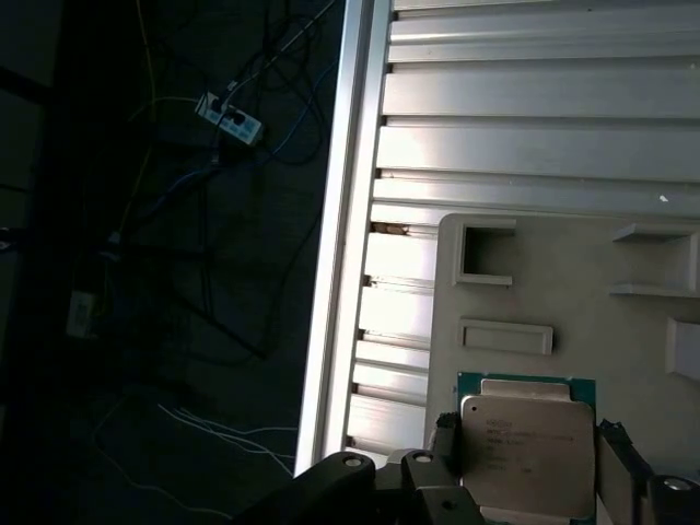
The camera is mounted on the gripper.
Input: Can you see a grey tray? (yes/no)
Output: Yes
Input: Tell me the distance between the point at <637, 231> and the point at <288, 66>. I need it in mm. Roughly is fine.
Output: 1289 mm
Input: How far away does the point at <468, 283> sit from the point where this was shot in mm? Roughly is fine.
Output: 281 mm
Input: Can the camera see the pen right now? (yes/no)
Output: No
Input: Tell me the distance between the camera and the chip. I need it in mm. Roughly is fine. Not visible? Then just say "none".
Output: 152 mm
